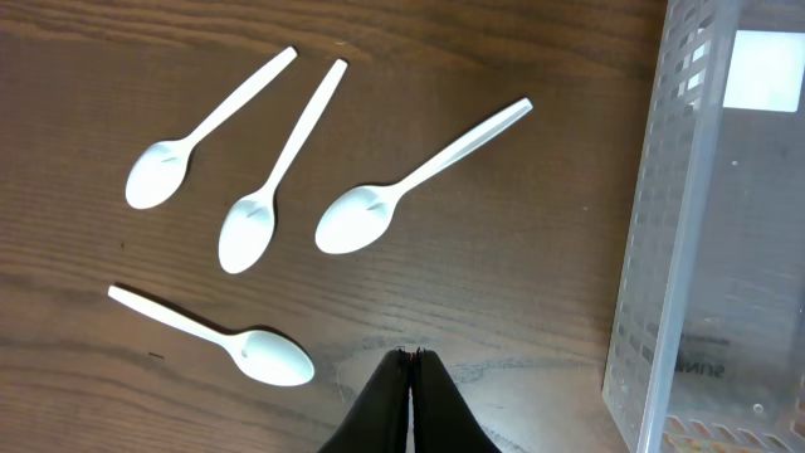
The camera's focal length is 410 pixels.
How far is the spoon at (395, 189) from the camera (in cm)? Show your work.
True span ≈ 15.2 cm
Endpoints: (319, 247), (501, 110)
Apparent span = √((501 - 319)² + (247 - 110)²) = 228 px
Depth = focal length · true span / apparent span = 410 · 15.2 / 228 = 27.3 cm
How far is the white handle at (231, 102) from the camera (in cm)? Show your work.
True span ≈ 10.1 cm
Endpoints: (187, 141), (293, 50)
Apparent span = √((293 - 187)² + (141 - 50)²) = 140 px
Depth = focal length · true span / apparent span = 410 · 10.1 / 140 = 29.6 cm
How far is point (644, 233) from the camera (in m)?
0.23
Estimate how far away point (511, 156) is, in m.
0.26
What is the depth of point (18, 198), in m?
0.32
